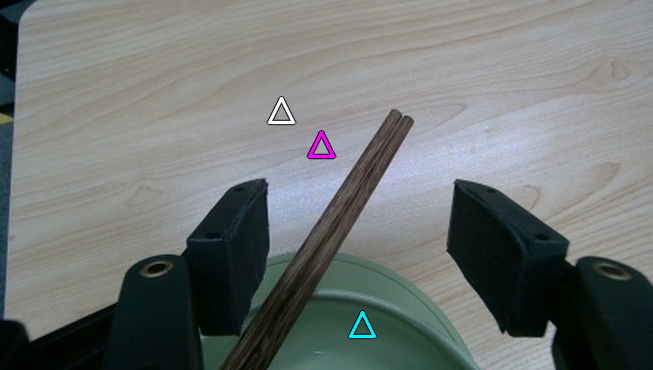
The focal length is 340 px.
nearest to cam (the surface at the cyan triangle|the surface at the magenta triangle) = The surface at the cyan triangle.
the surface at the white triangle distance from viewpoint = 21.0 cm.
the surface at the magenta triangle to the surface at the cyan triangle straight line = 11.4 cm.
